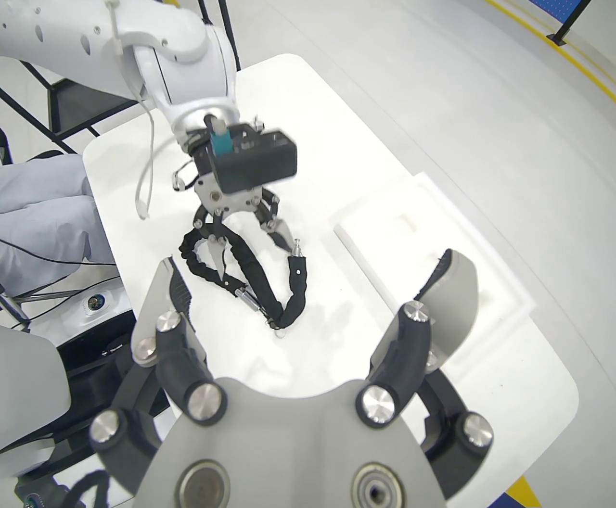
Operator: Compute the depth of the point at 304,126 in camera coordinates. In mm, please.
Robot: About 530 mm
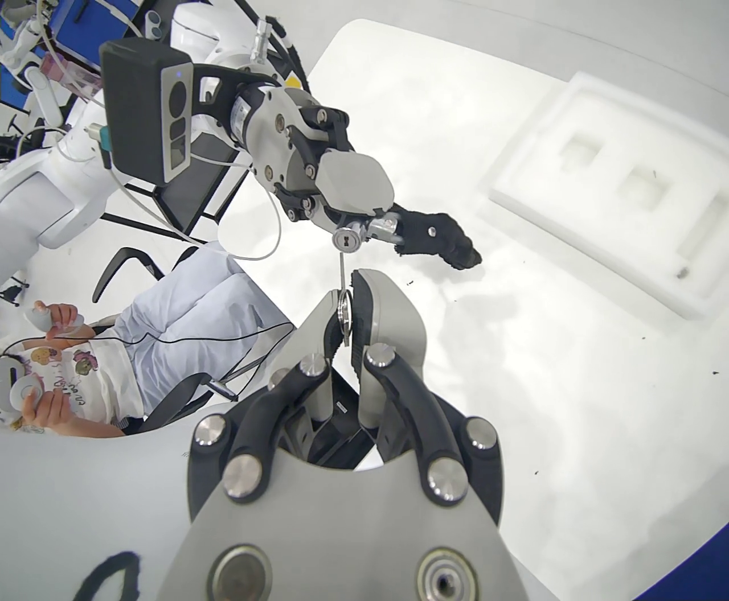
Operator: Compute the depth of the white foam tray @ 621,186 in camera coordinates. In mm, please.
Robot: About 328 mm
